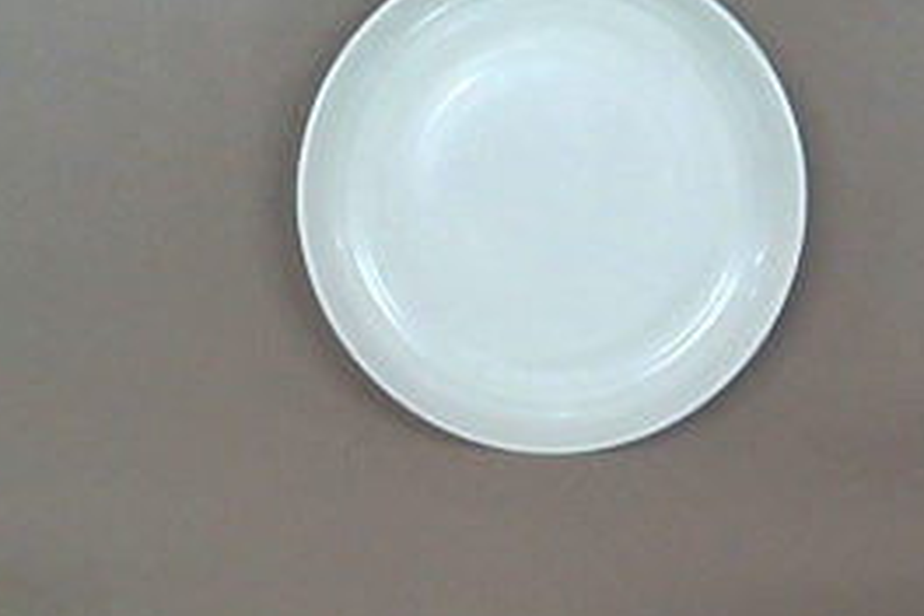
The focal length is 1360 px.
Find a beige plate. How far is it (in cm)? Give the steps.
Pixel: (551, 197)
Endpoints: (295, 199), (806, 199)
Size in the image = 806 - 295 = 511 px
Real size: about 19.9 cm
Depth = focal length * real size / size in the image = 1360 * 19.9 / 511 = 53.0 cm
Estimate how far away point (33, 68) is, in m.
0.53
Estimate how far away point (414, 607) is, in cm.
59.0
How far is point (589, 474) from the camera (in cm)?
57.7
